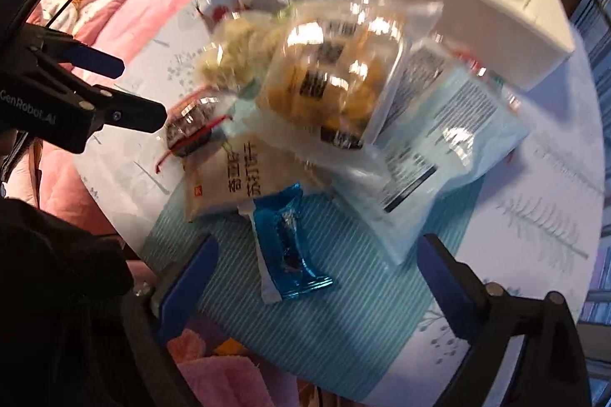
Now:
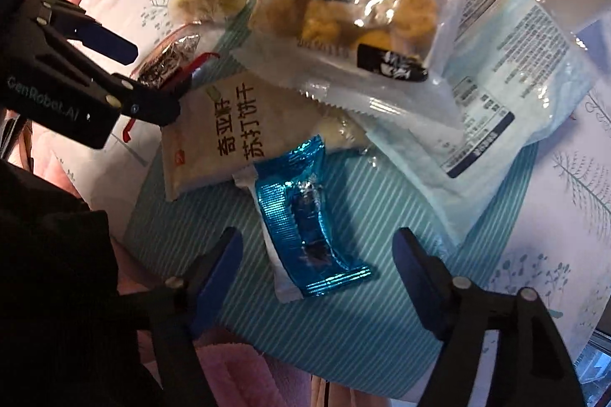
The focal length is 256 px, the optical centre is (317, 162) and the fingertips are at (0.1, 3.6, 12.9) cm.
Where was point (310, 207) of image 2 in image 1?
[290, 231]
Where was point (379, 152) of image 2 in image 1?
[340, 195]
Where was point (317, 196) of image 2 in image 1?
[295, 223]
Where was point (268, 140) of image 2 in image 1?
[264, 183]
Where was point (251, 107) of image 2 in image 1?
[253, 160]
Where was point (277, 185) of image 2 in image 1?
[268, 214]
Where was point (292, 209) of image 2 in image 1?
[277, 231]
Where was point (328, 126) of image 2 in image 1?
[306, 177]
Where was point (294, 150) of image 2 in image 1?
[281, 191]
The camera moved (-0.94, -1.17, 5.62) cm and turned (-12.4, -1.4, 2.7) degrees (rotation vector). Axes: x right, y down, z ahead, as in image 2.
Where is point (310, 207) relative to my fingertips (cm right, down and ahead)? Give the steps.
Match in image 1: (290, 231)
Lens distortion: small
With the camera's turn undone = (290, 231) rotated by (12.4, 1.4, -2.7) degrees = (299, 175)
Shift in y = 175 - 207 = -32 px
Pixels from centre = 175 - 162 = 13 px
Depth = (focal length * move down - pixels from centre * move ahead) / shift = (256 * (-1.17) - 13 * 5.62) / (-32) = (-299.52 - 73.06) / (-32) = -372.58 / (-32) = 11.6 cm
Right of the camera = (x - centre x) * depth / focal length = (310 - 317) * 11.6 / 256 = -0.3 cm
Down from the camera = (y - centre y) * depth / focal length = (207 - 162) * 11.6 / 256 = 2.0 cm
Offset = (right, down, depth) - fingertips = (-0.3, 2.0, 11.6) - (0.1, 3.6, 12.9) = (-0.4, -1.6, -1.3) cm
If I closed now, would that point be between the fingertips? no
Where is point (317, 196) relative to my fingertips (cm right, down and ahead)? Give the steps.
Match in image 1: (295, 223)
Lens distortion: too large to triangulate
Estimated depth ≈ 12.4 cm
Right of the camera = (x - centre x) * depth / focal length = (317 - 317) * 12.4 / 256 = 0.0 cm
Down from the camera = (y - centre y) * depth / focal length = (196 - 162) * 12.4 / 256 = 1.6 cm
Offset = (right, down, depth) - fingertips = (0.0, 1.6, 12.4) - (0.1, 3.6, 12.9) = (-0.1, -2.0, -0.5) cm
If I closed now, would that point be between the fingertips? no
